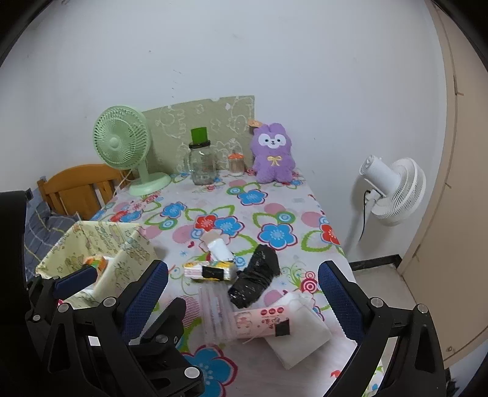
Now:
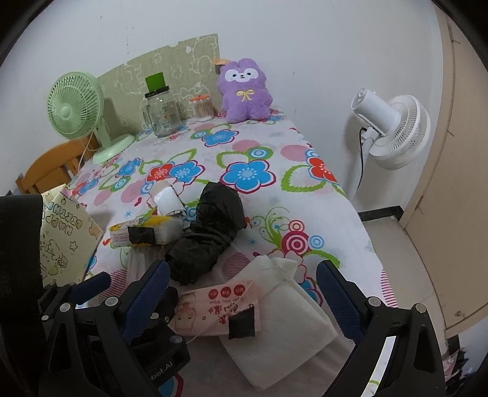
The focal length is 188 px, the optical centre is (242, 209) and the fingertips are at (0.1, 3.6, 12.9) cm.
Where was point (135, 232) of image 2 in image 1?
[208, 270]
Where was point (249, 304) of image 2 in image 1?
[286, 318]
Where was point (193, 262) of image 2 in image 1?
[248, 294]
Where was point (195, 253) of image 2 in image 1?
[249, 288]
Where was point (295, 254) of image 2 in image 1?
[308, 292]
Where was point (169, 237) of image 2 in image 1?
[231, 276]
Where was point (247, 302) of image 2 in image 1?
[285, 317]
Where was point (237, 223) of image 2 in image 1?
[274, 272]
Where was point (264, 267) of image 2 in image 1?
[291, 298]
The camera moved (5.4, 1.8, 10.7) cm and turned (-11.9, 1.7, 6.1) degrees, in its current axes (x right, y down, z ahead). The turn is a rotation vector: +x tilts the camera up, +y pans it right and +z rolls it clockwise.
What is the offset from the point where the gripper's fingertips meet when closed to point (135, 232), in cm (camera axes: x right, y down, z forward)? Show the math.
Same point in image 1: (208, 270)
Lens distortion: too large to triangulate
Estimated depth ≈ 16.1 cm
Right of the camera ≈ -10.4 cm
Down from the camera ≈ 2.3 cm
From the fingertips = (right, down, depth) - fingertips = (-10.4, 2.3, 16.1) - (0.1, 3.6, 12.9) = (-10.5, -1.3, 3.2) cm
Would the fingertips close on that exact spot? no
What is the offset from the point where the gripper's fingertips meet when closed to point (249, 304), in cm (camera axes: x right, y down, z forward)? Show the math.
Same point in image 1: (286, 318)
Lens distortion: too large to triangulate
Estimated depth ≈ 11.6 cm
Right of the camera ≈ 0.4 cm
Down from the camera ≈ 6.5 cm
From the fingertips = (right, down, depth) - fingertips = (0.4, 6.5, 11.6) - (0.1, 3.6, 12.9) = (0.3, 2.9, -1.3) cm
Would the fingertips close on that exact spot? no
